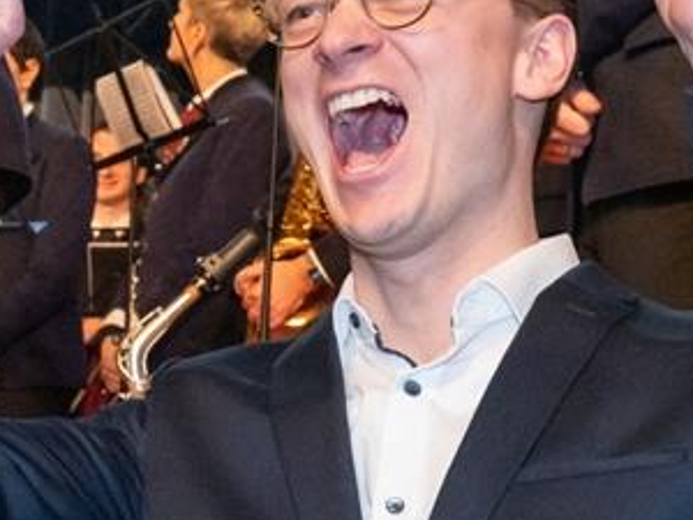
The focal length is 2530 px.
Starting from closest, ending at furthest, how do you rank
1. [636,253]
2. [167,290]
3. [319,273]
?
1. [636,253]
2. [319,273]
3. [167,290]

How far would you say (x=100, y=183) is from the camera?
279 inches

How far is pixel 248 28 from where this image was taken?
228 inches

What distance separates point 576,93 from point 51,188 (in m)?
2.97

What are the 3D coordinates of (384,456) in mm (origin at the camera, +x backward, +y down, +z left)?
(-1750, 136, -26)

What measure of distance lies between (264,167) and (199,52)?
1.99ft

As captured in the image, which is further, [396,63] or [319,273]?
[319,273]

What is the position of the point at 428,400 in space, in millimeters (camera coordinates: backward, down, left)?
(-1772, 98, -57)

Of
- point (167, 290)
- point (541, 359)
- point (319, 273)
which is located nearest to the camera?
point (541, 359)

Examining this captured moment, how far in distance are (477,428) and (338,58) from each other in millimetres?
315

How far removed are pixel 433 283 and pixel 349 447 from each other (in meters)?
0.16

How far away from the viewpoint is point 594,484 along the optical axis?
1.67 meters

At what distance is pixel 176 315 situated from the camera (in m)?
4.51

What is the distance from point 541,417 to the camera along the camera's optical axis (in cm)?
169

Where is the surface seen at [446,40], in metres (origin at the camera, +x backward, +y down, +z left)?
(-1.85, -0.16, -0.07)

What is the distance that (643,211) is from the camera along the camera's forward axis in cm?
334

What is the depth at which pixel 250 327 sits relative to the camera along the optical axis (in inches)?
204

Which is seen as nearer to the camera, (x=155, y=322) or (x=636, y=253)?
(x=636, y=253)

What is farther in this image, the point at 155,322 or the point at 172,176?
the point at 172,176

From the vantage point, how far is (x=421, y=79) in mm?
1841

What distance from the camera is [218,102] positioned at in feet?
18.7

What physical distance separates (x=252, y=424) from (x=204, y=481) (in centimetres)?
5

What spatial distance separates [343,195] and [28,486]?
31cm
